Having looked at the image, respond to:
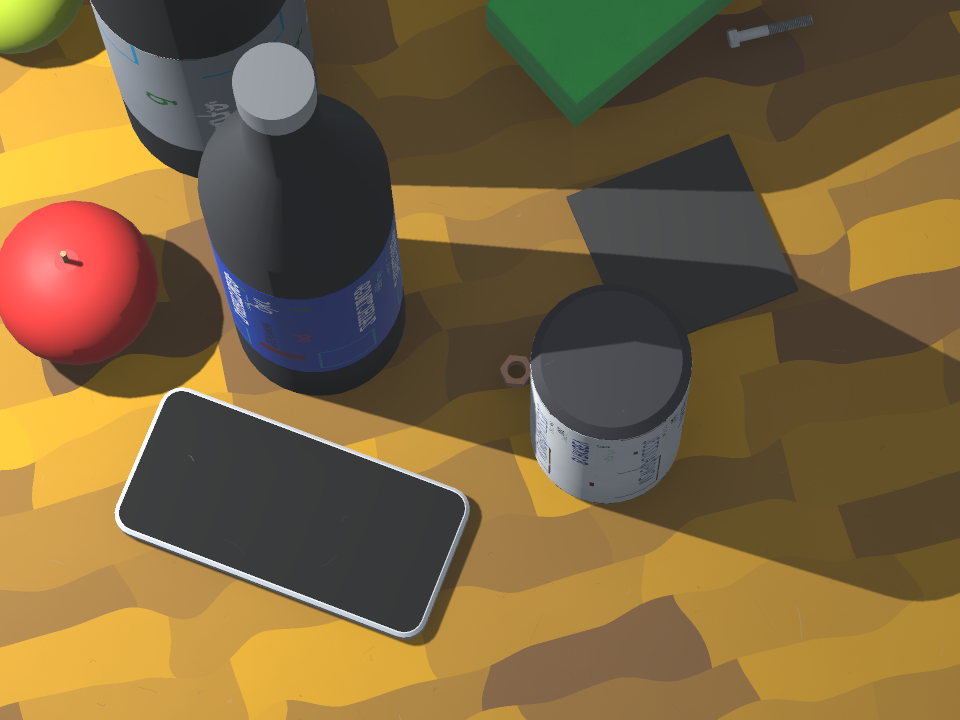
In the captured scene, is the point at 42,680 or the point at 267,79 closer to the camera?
the point at 267,79

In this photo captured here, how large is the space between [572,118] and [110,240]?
0.720 feet

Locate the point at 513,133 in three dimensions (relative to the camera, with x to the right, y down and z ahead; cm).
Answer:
(1.5, -10.2, 158.1)

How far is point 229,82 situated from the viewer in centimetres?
146.1

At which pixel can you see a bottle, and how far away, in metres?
[303, 228], 1.350 metres

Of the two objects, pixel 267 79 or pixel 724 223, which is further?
pixel 724 223

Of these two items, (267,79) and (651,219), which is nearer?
(267,79)

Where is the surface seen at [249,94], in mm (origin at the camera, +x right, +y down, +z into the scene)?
(-84, -96, 1268)

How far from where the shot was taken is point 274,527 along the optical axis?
152.5cm

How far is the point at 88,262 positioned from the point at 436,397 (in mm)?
167

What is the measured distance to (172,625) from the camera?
1523 mm

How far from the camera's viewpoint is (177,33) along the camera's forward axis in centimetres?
139.9

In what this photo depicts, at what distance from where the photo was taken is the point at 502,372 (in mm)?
1544

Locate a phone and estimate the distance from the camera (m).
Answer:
(293, 513), 1.527 m

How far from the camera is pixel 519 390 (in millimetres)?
1549

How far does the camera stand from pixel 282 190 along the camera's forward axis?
4.371 feet

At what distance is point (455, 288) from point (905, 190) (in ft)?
0.679

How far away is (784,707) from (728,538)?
0.256ft

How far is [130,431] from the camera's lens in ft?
5.073
